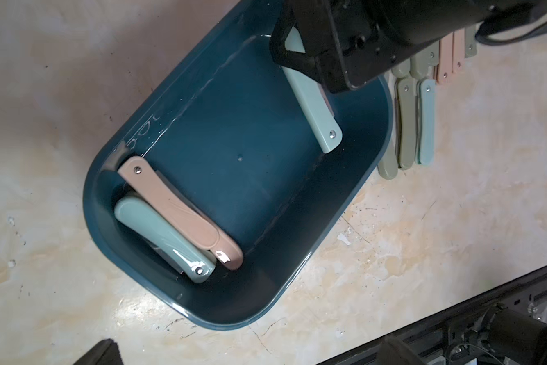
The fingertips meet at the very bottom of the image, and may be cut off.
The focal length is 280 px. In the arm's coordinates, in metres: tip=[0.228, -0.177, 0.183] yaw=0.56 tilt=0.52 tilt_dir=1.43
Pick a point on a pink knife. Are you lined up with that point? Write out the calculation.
Pink knife: at (181, 216)
Where the gripper would land: (185, 254)
Error right in the picture ≈ -0.003 m
Error up in the picture ≈ 0.031 m
Picture right, in the arm's axes = (cos(yaw), sin(yaw)) = (cos(0.56), sin(0.56)) = (0.847, 0.531)
Picture up, in the arm's axes = (-sin(yaw), cos(yaw)) = (-0.531, 0.847)
Move = error right * picture right + error up * picture up = -0.003 * (0.847, 0.531) + 0.031 * (-0.531, 0.847) = (-0.019, 0.025) m
Target = tip + move = (0.228, -0.177) + (-0.019, 0.025) = (0.209, -0.152) m
Distance to move = sqrt((-0.019)^2 + 0.025^2) = 0.031 m
Lined up (within 0.02 m)? 0.031 >= 0.02, so no
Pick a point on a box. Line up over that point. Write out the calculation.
Box: at (254, 203)
Where the gripper would land: (185, 254)
Error right in the picture ≈ 0.070 m
Error up in the picture ≈ 0.038 m
Picture right, in the arm's axes = (cos(yaw), sin(yaw)) = (cos(0.56), sin(0.56)) = (0.847, 0.531)
Picture up, in the arm's axes = (-sin(yaw), cos(yaw)) = (-0.531, 0.847)
Move = error right * picture right + error up * picture up = 0.070 * (0.847, 0.531) + 0.038 * (-0.531, 0.847) = (0.039, 0.069) m
Target = tip + move = (0.228, -0.177) + (0.039, 0.069) = (0.267, -0.108) m
Distance to move = sqrt(0.039^2 + 0.069^2) = 0.079 m
Lined up already (within 0.02 m)? 0.079 >= 0.02, so no
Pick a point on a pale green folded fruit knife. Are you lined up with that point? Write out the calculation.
Pale green folded fruit knife: at (315, 109)
Where the gripper would land: (185, 254)
Error right in the picture ≈ 0.102 m
Error up in the picture ≈ 0.112 m
Picture right, in the arm's axes = (cos(yaw), sin(yaw)) = (cos(0.56), sin(0.56)) = (0.847, 0.531)
Picture up, in the arm's axes = (-sin(yaw), cos(yaw)) = (-0.531, 0.847)
Move = error right * picture right + error up * picture up = 0.102 * (0.847, 0.531) + 0.112 * (-0.531, 0.847) = (0.027, 0.149) m
Target = tip + move = (0.228, -0.177) + (0.027, 0.149) = (0.255, -0.028) m
Distance to move = sqrt(0.027^2 + 0.149^2) = 0.151 m
Lined up (within 0.02 m)? 0.151 >= 0.02, so no
